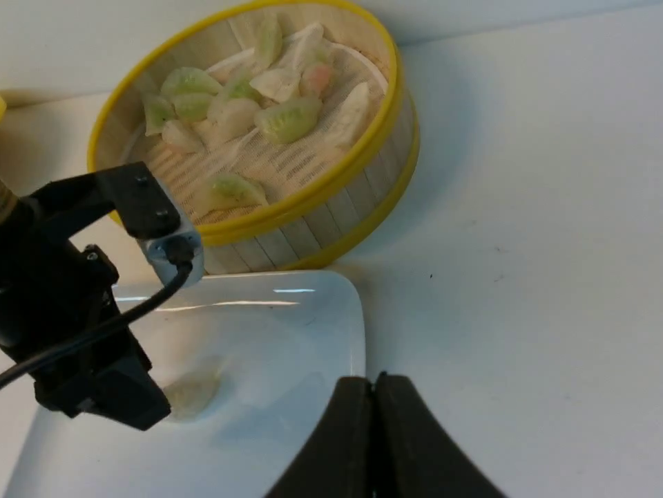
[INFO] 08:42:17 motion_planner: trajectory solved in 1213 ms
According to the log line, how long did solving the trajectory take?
1213 ms
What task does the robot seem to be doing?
Moving food pieces between the basket and the plate
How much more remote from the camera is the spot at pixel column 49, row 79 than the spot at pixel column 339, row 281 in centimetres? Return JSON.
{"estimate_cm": 25.6}
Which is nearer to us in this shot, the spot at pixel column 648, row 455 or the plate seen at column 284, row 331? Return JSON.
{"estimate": "spot at pixel column 648, row 455"}
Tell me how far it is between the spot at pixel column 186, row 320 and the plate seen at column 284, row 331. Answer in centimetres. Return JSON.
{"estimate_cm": 8.1}
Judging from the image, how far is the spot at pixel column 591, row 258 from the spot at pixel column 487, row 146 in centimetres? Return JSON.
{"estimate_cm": 12.4}
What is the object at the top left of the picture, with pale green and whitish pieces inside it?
It is a round basket with a yellow rim.
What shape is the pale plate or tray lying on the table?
It is rectangular with rounded corners.
